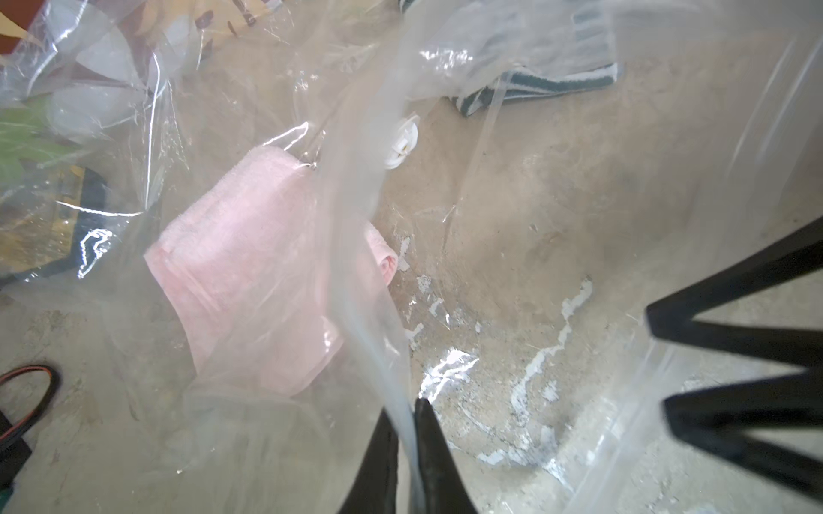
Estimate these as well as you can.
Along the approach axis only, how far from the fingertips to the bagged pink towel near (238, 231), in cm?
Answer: I'd say 18.1 cm.
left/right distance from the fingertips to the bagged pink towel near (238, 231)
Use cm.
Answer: Best guess: 15.6 cm to the left.
